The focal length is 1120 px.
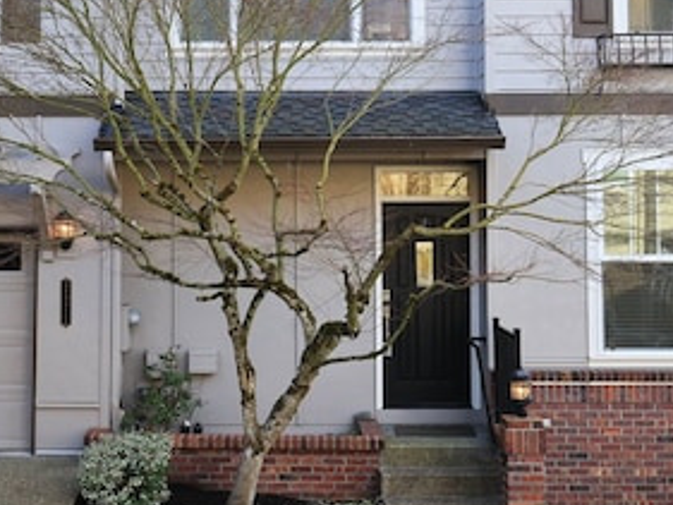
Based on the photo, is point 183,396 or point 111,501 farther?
point 183,396

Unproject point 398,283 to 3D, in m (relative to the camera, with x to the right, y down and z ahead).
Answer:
(0.58, 0.28, 10.54)

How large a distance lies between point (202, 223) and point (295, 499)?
9.55ft

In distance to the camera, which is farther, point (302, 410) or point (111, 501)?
point (302, 410)

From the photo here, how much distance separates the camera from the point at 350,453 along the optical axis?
9.65 meters

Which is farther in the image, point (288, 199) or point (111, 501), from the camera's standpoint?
point (288, 199)

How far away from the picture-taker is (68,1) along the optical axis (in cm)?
800

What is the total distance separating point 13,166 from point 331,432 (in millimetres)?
3689

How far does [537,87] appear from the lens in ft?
32.6

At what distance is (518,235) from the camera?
1001 cm

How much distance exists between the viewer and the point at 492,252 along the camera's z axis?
997cm

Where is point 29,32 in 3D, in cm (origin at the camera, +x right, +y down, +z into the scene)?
(-243, -175, 872)

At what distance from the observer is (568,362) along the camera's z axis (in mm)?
9908

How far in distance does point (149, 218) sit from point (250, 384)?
2.39 meters

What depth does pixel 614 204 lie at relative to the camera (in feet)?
31.9

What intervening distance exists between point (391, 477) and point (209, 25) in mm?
4064

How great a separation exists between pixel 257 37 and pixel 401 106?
213cm

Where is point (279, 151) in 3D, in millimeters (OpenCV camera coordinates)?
(-505, -882, 9762)

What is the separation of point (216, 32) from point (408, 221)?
2.78 m

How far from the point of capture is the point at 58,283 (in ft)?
32.8

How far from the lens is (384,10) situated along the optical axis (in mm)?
9974
